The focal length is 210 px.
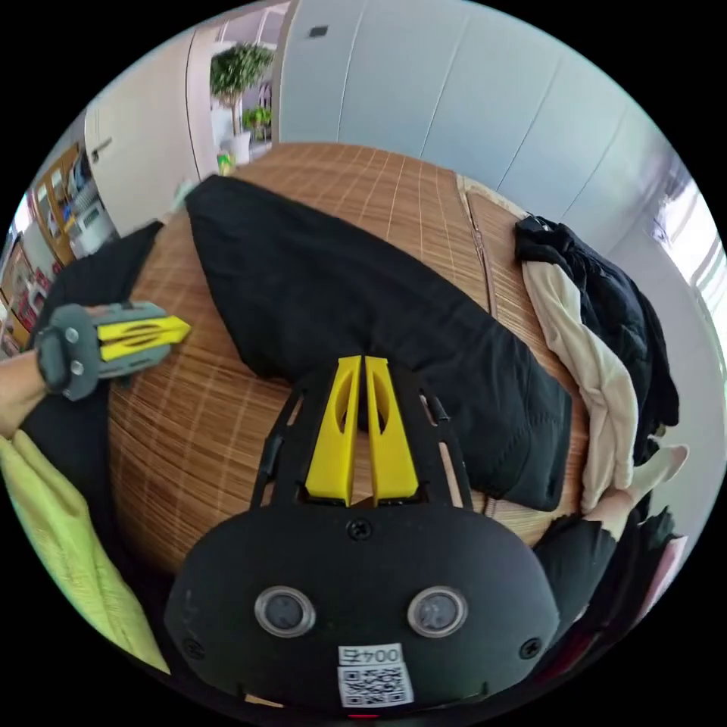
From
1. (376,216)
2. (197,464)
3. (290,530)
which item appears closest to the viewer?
(290,530)

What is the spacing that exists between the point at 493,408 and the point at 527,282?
0.40 metres

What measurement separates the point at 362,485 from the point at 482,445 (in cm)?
14.8

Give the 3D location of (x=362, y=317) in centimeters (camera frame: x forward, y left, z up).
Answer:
(25.6, 0.5, 6.4)

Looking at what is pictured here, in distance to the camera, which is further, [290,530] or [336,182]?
[336,182]

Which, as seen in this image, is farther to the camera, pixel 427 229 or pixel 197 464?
pixel 427 229

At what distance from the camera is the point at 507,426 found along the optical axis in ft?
0.74

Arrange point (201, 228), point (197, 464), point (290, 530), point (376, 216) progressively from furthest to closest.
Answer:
point (376, 216)
point (201, 228)
point (197, 464)
point (290, 530)

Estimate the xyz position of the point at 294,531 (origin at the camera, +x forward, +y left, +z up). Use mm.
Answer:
(44, 19, -42)

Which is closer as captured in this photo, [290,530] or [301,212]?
[290,530]

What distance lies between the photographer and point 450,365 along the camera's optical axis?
25.1 centimetres

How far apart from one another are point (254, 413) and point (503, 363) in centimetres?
33.8

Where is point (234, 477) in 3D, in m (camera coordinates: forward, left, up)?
(0.200, 0.155, -0.126)

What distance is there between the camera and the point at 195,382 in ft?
0.76

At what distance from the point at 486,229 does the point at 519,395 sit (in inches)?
21.84

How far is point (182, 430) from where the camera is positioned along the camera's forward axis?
8.13 inches

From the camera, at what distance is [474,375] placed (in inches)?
9.83

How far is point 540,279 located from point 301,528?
598mm

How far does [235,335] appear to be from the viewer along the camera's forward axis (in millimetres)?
244

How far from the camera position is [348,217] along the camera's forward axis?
40.1 centimetres

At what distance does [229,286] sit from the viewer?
255 mm

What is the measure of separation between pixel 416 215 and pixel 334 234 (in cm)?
27.5

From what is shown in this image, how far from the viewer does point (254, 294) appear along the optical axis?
25.1cm
